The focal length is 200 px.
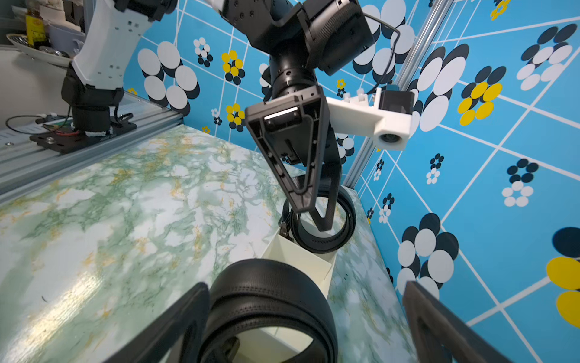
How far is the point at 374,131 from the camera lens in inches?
7.94

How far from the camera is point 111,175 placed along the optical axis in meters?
0.416

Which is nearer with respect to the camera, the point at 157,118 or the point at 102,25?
the point at 102,25

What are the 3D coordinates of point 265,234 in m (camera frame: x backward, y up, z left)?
(-0.455, -0.119, 0.079)

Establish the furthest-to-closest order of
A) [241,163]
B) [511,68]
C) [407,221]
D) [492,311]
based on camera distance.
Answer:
[241,163]
[407,221]
[511,68]
[492,311]

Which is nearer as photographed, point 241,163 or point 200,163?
point 200,163

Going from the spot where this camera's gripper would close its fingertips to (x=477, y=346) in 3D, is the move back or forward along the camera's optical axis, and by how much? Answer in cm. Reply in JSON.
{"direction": "back", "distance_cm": 3.6}

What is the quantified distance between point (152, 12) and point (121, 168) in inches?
11.76

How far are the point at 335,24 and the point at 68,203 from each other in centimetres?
47.8

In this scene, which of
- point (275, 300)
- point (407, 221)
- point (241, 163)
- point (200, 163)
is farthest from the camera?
point (241, 163)

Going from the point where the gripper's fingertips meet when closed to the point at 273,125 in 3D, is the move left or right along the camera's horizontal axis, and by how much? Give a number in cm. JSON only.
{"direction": "left", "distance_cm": 2.3}

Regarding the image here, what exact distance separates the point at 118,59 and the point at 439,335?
60.3cm

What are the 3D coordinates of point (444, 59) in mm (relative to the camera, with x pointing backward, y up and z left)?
(-591, 320, -415)

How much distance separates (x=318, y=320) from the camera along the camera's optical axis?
17.0cm

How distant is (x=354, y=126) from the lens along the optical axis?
0.672 ft

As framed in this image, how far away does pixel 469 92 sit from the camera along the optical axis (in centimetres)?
46.9

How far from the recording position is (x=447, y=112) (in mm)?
516

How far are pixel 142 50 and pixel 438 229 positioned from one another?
3.525 feet

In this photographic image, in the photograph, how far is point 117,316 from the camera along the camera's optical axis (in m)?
0.249

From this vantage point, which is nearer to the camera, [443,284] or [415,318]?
[415,318]

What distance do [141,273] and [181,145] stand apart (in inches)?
15.98

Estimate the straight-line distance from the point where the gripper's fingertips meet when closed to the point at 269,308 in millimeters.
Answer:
83

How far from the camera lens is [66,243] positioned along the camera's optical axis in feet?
0.954

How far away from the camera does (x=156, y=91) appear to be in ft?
2.618

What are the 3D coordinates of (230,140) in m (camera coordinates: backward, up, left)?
(-0.853, 0.145, 0.296)

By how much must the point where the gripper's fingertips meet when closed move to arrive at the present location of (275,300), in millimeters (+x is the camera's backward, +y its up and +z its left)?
(-70, -43, 22)

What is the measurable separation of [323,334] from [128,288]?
276mm
